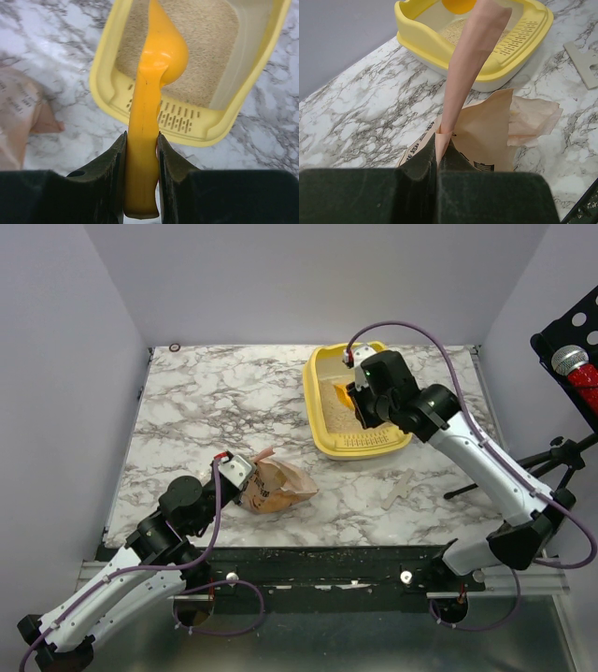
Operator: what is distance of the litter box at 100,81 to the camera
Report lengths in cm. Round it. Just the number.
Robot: 30
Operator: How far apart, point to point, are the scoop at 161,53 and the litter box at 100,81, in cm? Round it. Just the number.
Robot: 17
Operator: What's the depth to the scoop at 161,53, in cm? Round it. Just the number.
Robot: 16
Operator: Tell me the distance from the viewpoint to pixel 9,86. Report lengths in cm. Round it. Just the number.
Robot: 27
